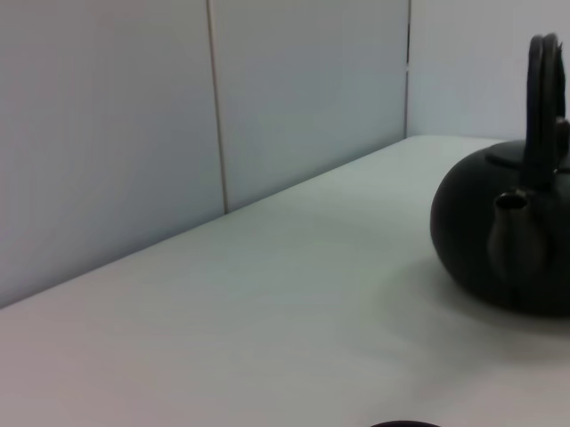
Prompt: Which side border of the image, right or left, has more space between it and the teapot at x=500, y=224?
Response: Left

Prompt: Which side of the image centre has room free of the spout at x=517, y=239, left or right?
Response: Left

